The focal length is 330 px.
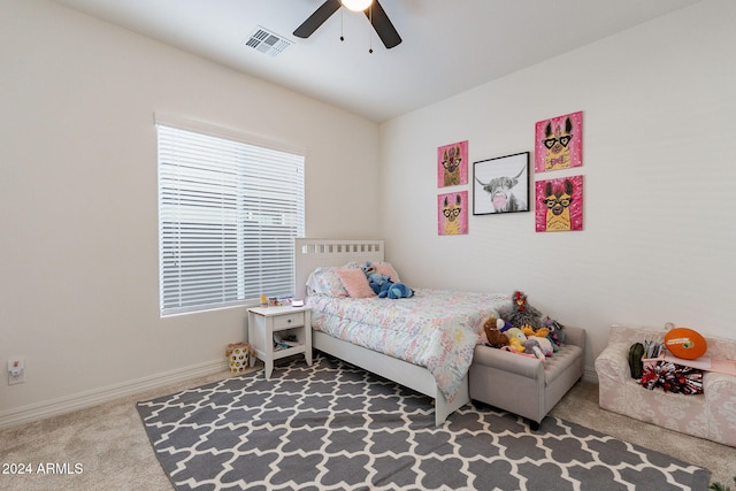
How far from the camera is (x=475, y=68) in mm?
3225

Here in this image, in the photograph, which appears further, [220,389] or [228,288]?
[228,288]

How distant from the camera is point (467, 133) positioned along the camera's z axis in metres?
3.70

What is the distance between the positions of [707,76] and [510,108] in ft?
4.66

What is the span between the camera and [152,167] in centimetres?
279

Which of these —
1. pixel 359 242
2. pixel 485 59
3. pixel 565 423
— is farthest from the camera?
pixel 359 242

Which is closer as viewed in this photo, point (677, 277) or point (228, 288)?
point (677, 277)

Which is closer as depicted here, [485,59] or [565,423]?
[565,423]

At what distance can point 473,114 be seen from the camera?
3639 mm

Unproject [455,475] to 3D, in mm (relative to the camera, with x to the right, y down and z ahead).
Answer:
(456, 1193, 1689)

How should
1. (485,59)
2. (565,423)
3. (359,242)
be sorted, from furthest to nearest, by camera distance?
(359,242)
(485,59)
(565,423)

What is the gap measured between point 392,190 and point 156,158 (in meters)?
2.77

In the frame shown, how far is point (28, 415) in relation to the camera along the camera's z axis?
2.24 m

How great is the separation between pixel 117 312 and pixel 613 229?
4125 mm

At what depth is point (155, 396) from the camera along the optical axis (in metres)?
2.61

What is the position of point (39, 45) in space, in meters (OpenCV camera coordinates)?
(-2.34, -1.42, 2.32)

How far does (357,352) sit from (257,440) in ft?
3.56

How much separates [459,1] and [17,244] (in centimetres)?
351

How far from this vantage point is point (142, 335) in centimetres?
272

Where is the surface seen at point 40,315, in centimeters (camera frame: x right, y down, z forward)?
(-232, 50, 231)

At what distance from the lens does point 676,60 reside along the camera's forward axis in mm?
2463

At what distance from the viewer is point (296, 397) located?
2.57 meters

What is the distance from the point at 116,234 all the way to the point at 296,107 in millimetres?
2228
